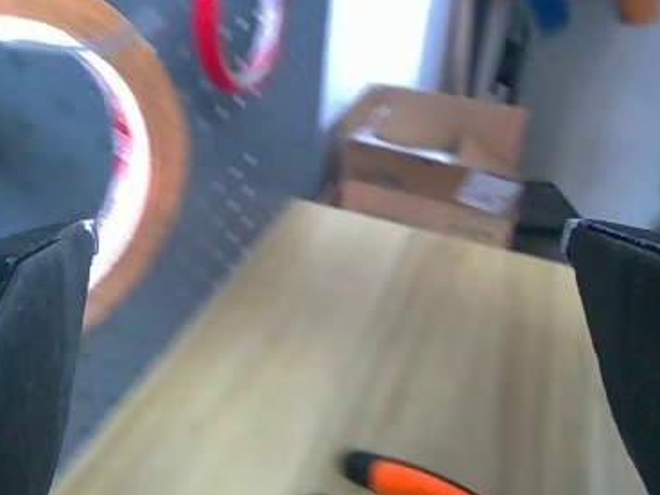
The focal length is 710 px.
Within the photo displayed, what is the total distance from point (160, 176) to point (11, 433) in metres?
0.143

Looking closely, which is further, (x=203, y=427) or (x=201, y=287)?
(x=201, y=287)

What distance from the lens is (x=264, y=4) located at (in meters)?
0.376

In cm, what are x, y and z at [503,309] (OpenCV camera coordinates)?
(11.4, 4.0, 48.7)

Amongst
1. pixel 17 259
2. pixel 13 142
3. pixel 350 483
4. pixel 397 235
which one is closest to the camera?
pixel 17 259

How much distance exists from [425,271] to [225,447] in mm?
212

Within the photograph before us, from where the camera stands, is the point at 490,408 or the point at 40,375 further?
the point at 490,408

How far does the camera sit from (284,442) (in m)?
0.369

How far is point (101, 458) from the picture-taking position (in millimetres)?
345

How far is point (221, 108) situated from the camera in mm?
387

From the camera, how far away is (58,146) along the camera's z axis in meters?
0.249

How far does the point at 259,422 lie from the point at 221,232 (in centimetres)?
12.6

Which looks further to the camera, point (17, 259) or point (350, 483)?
point (350, 483)

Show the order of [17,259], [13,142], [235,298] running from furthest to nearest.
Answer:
[235,298]
[13,142]
[17,259]

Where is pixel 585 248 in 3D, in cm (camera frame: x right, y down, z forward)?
(3.7, 0.0, 10.7)

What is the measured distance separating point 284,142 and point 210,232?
0.363ft

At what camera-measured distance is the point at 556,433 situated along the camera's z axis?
39.6 centimetres

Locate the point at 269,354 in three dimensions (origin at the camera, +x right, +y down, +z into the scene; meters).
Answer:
(-0.036, 0.062, 0.423)

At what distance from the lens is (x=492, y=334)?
1.519 feet

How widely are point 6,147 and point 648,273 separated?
202mm

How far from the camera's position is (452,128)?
110.7cm

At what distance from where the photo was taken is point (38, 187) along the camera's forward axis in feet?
0.798

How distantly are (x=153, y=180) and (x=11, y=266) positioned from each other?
132 mm
